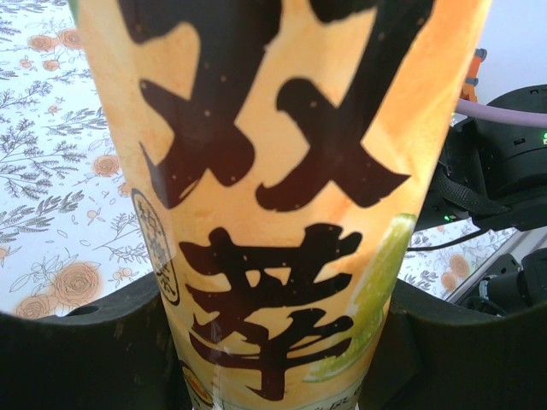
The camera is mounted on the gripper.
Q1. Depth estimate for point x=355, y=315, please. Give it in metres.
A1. 0.08

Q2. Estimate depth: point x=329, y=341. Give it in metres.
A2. 0.08

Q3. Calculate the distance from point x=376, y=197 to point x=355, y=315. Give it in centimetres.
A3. 3

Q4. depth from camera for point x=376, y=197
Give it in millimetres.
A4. 62

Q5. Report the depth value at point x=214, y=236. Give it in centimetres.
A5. 6

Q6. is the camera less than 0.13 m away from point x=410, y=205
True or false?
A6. true

